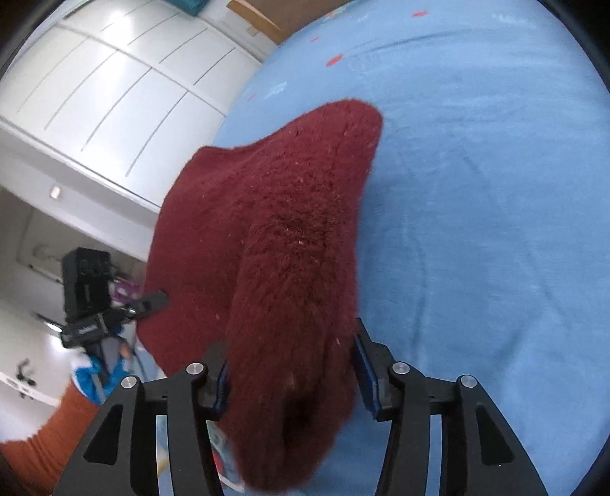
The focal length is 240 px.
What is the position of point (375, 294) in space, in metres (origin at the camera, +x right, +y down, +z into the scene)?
(0.042, 0.018, 0.126)

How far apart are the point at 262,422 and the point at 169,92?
150.9 cm

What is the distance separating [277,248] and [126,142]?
1.241 metres

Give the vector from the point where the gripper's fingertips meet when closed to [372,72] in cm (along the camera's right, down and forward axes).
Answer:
(8.7, -27.1, 8.4)

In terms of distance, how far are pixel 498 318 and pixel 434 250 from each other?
0.163 ft

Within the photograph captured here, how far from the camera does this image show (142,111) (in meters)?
0.831

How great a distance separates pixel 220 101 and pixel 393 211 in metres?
1.531

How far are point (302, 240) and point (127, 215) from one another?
166.6 centimetres

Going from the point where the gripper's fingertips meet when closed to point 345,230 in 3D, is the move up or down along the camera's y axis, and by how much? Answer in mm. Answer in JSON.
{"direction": "up", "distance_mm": 48}

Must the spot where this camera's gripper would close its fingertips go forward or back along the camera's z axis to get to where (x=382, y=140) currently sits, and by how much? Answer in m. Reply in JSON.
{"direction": "forward", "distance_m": 0.034}

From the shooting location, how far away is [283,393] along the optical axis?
76mm

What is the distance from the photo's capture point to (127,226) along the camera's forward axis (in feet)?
4.246

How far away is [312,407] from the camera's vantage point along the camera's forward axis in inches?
3.15

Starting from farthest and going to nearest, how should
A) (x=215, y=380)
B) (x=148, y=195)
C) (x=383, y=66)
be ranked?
(x=148, y=195) → (x=383, y=66) → (x=215, y=380)

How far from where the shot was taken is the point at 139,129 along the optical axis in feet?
2.765

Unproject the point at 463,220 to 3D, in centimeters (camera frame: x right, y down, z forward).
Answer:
(8.7, -2.2, 10.3)

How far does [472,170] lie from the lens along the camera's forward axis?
0.345 ft

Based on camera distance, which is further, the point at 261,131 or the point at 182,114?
the point at 182,114

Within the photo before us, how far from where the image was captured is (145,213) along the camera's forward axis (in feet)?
4.063

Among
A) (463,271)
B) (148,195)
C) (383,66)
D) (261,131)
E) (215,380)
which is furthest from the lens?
(148,195)

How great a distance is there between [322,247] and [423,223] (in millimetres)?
72

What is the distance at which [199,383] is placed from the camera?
2.66 inches

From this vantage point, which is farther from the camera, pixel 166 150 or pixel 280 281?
pixel 166 150

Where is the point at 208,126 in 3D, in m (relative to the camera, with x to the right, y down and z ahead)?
(-0.537, -0.780, 1.134)

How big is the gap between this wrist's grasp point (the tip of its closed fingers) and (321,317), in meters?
0.051

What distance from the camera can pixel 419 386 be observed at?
0.194 ft
